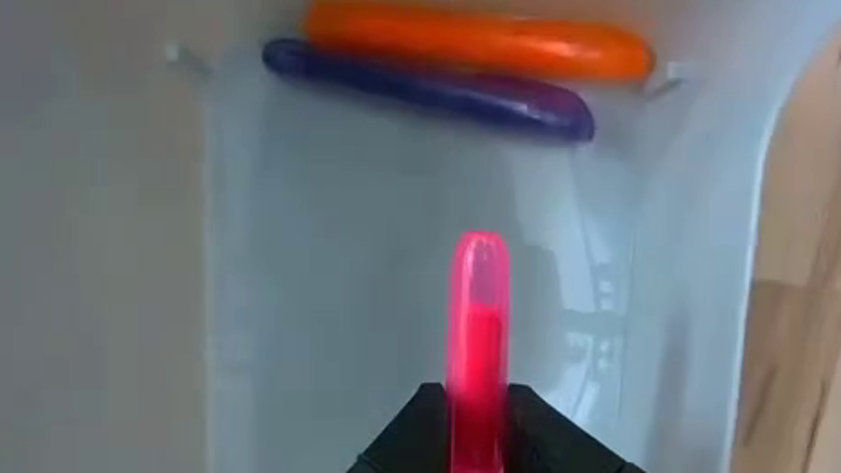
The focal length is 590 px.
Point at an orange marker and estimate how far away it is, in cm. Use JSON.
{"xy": [553, 49], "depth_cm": 15.2}
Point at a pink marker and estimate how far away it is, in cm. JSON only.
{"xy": [480, 277], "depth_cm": 10.1}
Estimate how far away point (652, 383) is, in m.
0.17
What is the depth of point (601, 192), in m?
0.16
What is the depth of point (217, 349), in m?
0.17
